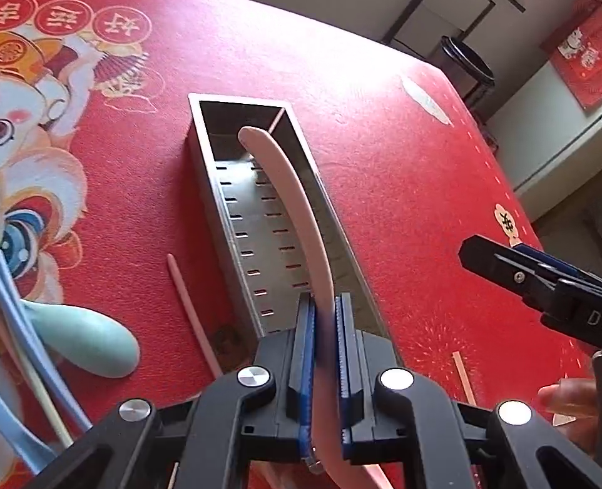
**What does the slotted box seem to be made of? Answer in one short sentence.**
It seems to be made of metal.

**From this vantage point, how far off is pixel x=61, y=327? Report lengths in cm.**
around 18.6 centimetres

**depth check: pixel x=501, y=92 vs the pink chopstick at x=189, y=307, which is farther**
pixel x=501, y=92

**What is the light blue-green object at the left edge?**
The rounded end of a spoon-like utensil

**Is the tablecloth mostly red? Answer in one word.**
Yes

